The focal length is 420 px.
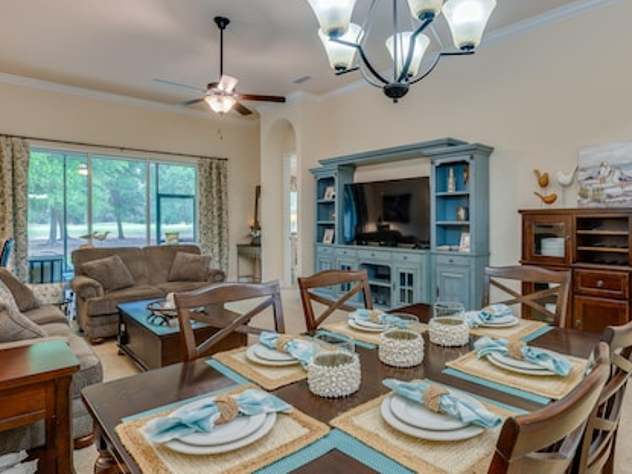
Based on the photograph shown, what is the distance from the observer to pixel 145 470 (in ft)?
2.89

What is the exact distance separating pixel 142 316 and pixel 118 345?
2.41 feet

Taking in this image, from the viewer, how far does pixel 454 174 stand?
446 centimetres

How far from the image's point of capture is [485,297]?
2.28m

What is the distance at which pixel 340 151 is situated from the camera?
6117 millimetres

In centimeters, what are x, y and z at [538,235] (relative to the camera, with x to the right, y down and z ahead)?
(195, -2, 358)

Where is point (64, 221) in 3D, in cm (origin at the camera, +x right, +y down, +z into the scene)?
(-353, -23, 627)

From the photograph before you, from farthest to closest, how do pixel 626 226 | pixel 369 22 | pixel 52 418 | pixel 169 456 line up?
pixel 369 22 → pixel 626 226 → pixel 52 418 → pixel 169 456

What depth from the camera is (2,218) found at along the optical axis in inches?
221

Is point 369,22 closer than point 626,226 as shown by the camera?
No

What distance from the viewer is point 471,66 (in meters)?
4.41

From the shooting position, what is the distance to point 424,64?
16.1ft

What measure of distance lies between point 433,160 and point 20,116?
538cm

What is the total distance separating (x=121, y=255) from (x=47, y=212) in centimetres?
172

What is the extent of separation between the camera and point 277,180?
23.1 feet

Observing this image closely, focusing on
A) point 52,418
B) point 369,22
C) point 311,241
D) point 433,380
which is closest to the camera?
point 433,380

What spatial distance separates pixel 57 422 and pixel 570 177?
3957 millimetres

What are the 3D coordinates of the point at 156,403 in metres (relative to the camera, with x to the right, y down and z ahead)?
(-0.42, 0.44, 1.19)

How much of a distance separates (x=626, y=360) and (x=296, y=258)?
19.5ft

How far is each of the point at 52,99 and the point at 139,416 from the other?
248 inches

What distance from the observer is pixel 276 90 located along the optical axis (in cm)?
609

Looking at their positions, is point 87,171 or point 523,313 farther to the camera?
point 87,171

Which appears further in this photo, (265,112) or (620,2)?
(265,112)
